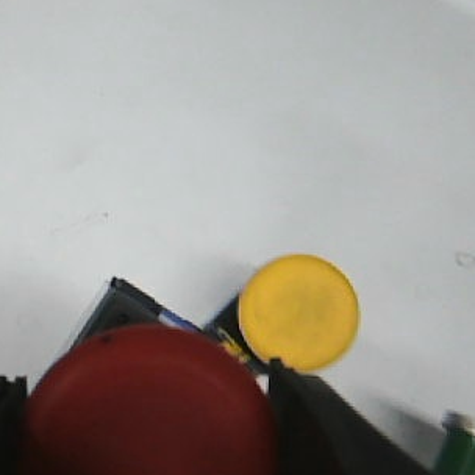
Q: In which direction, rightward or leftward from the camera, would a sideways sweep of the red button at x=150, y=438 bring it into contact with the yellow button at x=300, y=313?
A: Rightward
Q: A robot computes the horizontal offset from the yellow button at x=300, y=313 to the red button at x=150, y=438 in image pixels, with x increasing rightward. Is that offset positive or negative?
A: Negative
